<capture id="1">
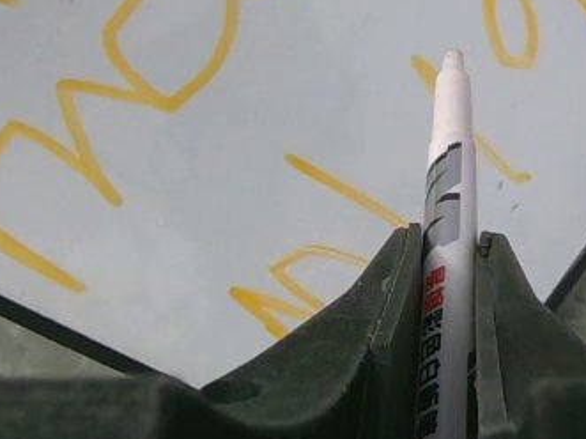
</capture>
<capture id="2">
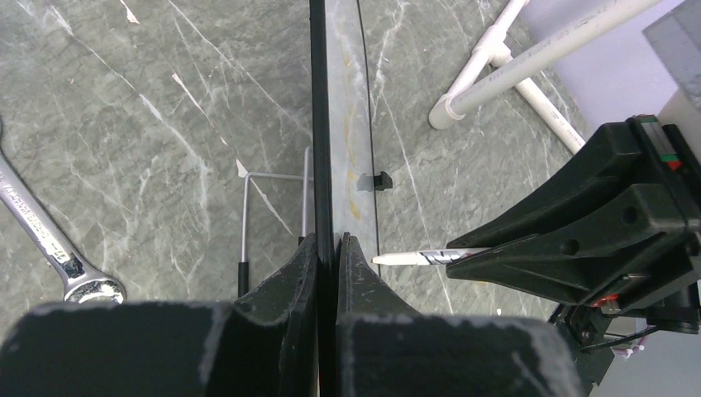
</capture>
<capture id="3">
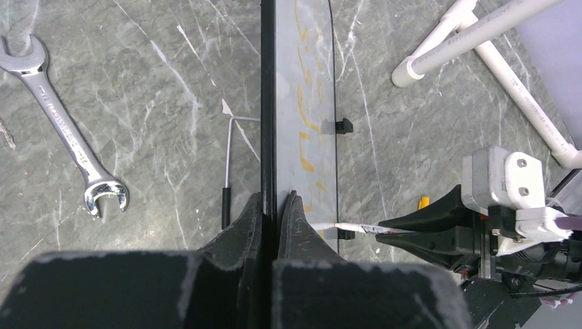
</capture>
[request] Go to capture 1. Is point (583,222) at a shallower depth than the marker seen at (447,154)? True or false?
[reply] False
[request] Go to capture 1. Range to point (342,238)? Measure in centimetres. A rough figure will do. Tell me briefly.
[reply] 25 centimetres or so.
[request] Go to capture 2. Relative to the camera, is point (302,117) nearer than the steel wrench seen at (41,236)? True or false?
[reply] False
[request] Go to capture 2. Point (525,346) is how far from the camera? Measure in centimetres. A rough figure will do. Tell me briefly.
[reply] Approximately 3 centimetres.
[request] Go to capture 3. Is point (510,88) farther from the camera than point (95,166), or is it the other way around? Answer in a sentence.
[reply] It's point (510,88).
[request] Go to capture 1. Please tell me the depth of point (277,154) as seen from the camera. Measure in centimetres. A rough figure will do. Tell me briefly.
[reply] About 25 centimetres.
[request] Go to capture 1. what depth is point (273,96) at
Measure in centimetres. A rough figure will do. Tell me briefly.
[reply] Close to 25 centimetres.
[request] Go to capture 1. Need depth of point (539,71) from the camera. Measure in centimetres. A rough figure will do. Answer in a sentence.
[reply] It's 25 centimetres away.
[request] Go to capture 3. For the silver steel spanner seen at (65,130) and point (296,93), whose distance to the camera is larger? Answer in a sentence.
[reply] I'd go with the silver steel spanner seen at (65,130).
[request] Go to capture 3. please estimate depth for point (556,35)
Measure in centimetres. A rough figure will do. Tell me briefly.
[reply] Approximately 59 centimetres.
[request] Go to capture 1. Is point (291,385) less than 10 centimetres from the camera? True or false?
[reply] True
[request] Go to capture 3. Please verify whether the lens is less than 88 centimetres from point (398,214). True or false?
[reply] True
